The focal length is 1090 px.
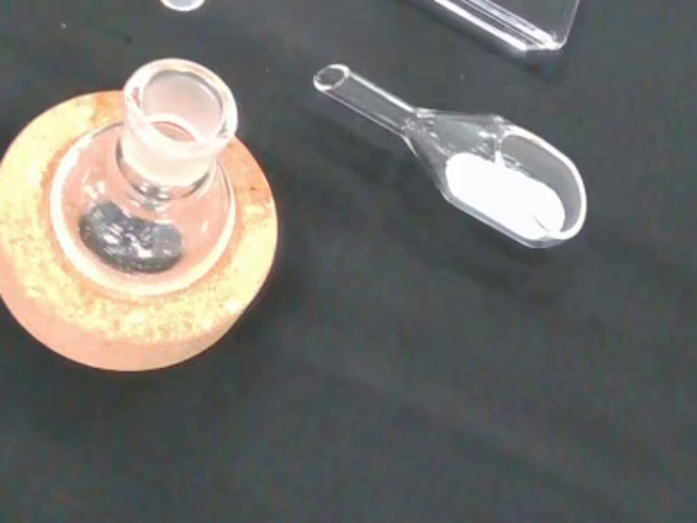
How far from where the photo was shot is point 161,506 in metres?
0.32

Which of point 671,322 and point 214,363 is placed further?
point 671,322

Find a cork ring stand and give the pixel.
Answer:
(131, 252)

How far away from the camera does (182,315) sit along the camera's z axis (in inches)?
12.21

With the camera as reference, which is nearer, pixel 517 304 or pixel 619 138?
pixel 517 304

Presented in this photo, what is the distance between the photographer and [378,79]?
1.305 ft

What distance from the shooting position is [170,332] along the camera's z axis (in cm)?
30.7

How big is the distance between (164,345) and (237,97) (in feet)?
0.34

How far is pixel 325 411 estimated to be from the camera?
0.34 m

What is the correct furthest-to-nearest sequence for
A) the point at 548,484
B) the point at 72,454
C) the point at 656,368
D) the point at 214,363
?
1. the point at 656,368
2. the point at 548,484
3. the point at 214,363
4. the point at 72,454

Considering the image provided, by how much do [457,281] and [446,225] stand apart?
0.02 m

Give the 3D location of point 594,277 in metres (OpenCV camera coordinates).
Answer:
(0.091, 0.006, 0.399)

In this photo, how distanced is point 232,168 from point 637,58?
0.20 m

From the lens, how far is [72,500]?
310 mm

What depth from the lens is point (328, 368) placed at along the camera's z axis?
0.35 m

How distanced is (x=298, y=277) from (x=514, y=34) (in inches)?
5.59

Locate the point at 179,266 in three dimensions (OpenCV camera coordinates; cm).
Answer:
(-4.8, 0.2, 31.4)

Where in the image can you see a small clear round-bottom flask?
(168, 157)

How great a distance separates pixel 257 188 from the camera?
0.33 metres

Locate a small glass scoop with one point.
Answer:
(475, 175)
